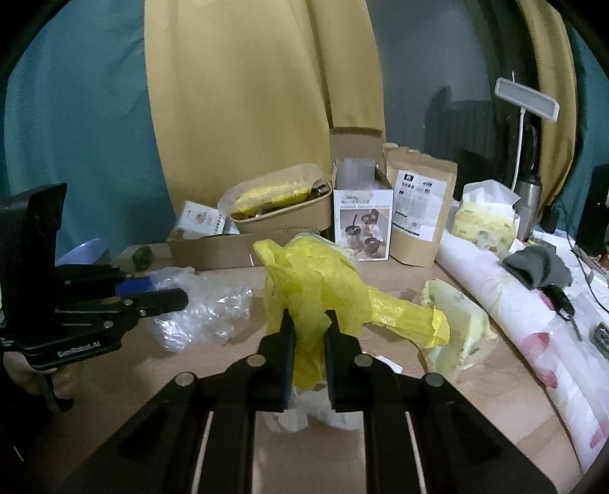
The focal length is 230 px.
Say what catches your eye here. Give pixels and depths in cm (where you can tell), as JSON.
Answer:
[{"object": "table", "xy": [495, 399]}, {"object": "yellow bag", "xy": [316, 281], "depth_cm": 11.2}]

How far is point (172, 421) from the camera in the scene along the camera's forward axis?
46 mm

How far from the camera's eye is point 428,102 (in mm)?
477

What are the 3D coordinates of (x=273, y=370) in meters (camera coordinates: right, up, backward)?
(-0.012, -0.042, -0.076)

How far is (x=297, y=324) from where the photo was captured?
10.1cm

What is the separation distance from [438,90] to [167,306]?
29.19 inches

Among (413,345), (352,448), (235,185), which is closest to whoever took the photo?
(352,448)

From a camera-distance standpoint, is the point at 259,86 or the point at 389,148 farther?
the point at 389,148

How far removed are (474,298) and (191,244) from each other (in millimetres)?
449

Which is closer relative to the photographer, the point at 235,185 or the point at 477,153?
the point at 235,185

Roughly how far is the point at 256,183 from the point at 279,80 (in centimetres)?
18.2

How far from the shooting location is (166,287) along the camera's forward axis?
0.520ft

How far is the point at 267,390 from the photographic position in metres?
0.068

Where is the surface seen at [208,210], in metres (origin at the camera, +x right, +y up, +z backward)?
(-0.168, 0.072, -0.363)

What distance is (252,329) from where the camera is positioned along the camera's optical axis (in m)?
0.270

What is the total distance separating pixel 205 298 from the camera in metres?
0.171

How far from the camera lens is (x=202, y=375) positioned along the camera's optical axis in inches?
8.20

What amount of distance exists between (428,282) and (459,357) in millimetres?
98
